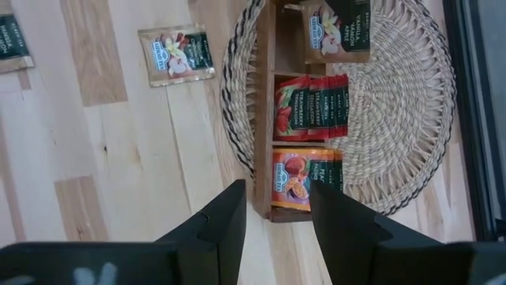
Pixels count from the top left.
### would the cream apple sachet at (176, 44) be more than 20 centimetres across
no

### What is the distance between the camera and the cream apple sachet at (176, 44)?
29.9 centimetres

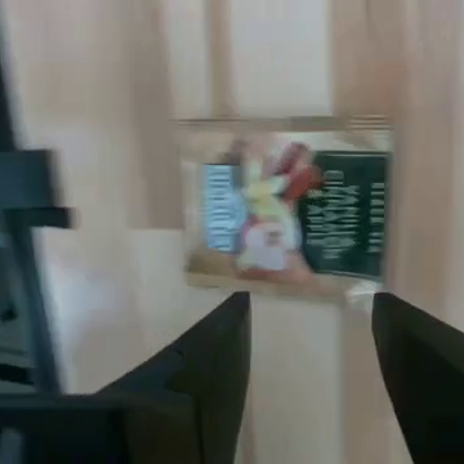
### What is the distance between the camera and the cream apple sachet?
14.3 centimetres

